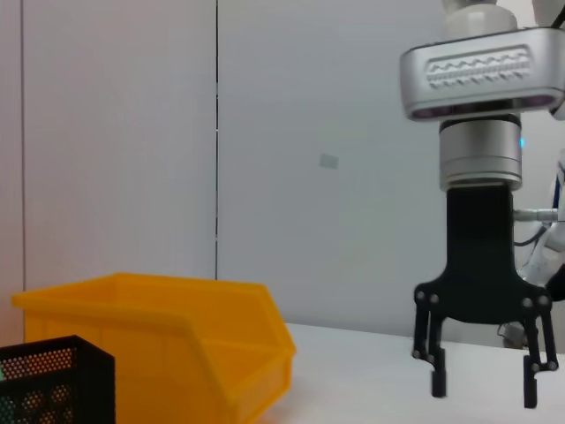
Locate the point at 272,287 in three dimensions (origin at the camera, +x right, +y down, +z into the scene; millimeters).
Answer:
(-7, 121, 895)

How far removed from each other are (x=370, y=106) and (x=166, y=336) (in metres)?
0.54

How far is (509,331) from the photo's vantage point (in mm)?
1934

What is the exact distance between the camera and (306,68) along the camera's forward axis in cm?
85.7

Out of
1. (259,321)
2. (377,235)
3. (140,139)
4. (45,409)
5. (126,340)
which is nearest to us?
(45,409)

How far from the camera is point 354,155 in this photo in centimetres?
83.7

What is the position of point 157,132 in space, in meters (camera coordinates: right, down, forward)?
(-0.169, -0.118, 0.767)

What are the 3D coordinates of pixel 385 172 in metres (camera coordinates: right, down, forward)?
(0.166, -0.065, 0.822)

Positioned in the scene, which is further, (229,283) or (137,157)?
(137,157)

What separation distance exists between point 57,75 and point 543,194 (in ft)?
6.82

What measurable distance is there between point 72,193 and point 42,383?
1.162ft

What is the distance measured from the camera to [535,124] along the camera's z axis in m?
2.19

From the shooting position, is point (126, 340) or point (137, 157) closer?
point (126, 340)

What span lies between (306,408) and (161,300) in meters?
0.18

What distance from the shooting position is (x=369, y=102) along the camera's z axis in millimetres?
825

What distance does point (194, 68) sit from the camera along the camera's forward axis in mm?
852

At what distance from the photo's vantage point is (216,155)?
3.015 feet

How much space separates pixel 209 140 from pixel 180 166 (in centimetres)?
10.0

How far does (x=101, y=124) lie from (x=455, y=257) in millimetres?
465

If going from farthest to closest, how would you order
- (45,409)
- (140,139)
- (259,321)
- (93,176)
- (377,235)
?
(377,235) → (140,139) → (93,176) → (259,321) → (45,409)

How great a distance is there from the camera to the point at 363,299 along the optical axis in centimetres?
84.2

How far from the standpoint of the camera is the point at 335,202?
851mm
